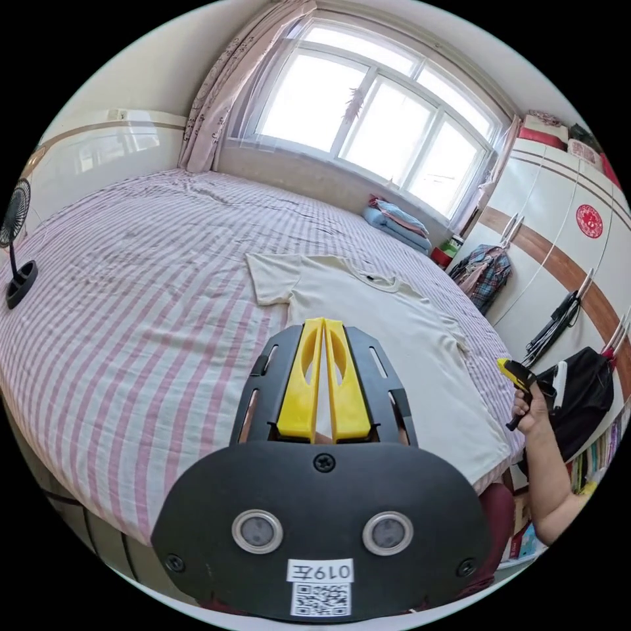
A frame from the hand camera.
Prompt: How far does the camera sit from the spot at pixel (444,183)? Reply in plain English.
Response: The range from the camera to the spot at pixel (444,183) is 192.6 cm.

Prompt: Tell me which of the spot at pixel (409,381) and the spot at pixel (230,417) sits nearer to the lens. Reply in plain English.
Response: Out of the spot at pixel (409,381) and the spot at pixel (230,417), closest to the camera is the spot at pixel (230,417).

Prompt: How far does the spot at pixel (468,374) sit from the spot at pixel (444,183)? Reply in plain English.
Response: Measured in 3D, the distance from the spot at pixel (444,183) to the spot at pixel (468,374) is 299.5 cm.

Prompt: In three-dimensional space, how far apart are the spot at pixel (317,208) and the spot at pixel (271,483)? Reply in plain English.
Response: The estimated distance from the spot at pixel (271,483) to the spot at pixel (317,208) is 156.0 cm.

Prompt: I need the actual distance from the spot at pixel (409,381) to the spot at pixel (154,352), not the on-screen one. Reply in plain English.
Response: Measured in 3D, the distance from the spot at pixel (409,381) to the spot at pixel (154,352) is 48.2 cm.

Prompt: Work out how far the spot at pixel (468,374) is from the camera's viewpoint. Reply in plain English.
Response: From the lens, the spot at pixel (468,374) is about 45.5 cm away.

Prompt: At what distance from the camera does the spot at pixel (154,352) appear? Reply in plain English.
Response: The camera sees the spot at pixel (154,352) at a depth of 22.4 cm.

